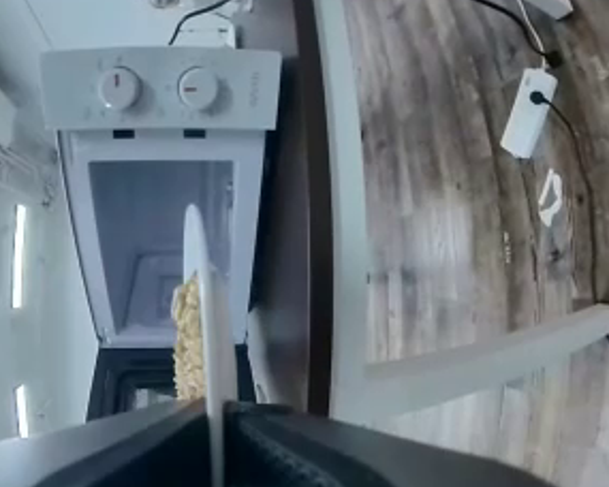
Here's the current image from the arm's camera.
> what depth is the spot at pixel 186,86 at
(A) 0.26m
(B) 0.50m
(A)
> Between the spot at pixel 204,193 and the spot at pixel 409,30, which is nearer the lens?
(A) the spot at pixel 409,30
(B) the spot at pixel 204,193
(B)
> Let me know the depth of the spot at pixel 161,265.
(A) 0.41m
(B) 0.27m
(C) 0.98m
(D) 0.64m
(D)
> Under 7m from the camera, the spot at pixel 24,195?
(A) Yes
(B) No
(A)
